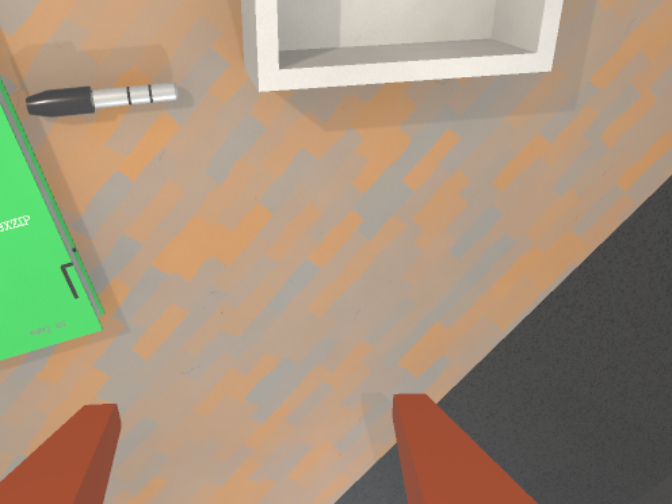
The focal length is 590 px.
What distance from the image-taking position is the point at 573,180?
279mm

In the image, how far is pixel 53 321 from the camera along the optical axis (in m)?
0.227

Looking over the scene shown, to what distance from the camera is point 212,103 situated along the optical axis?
0.705 ft

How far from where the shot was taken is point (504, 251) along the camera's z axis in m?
0.289

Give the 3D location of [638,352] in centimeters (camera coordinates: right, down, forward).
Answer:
(17.1, 5.6, 35.2)

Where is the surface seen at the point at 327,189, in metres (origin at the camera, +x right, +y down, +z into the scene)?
(-0.004, -0.027, 0.246)

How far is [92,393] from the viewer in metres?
0.264

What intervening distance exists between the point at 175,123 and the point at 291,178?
52 mm

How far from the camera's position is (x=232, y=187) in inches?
9.20

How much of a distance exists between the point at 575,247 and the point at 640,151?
2.11 inches

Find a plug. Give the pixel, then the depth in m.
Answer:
[95,99], 0.195 m

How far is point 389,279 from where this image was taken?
10.95 inches

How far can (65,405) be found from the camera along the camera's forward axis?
0.263 metres
